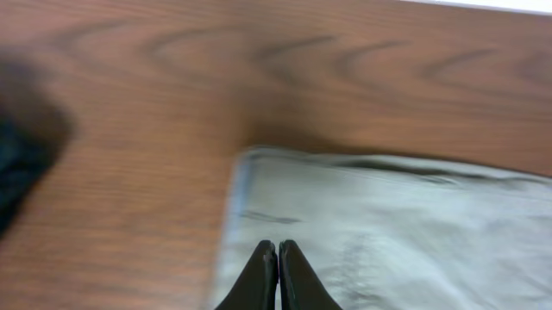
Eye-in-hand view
Pick the farther one: point (172,252) or point (463,79). Answer: Point (463,79)
Quick one: depth of point (36,148), in cm? Answer: 21 centimeters
Find the depth of point (161,150). (in cm) Answer: 26 centimeters
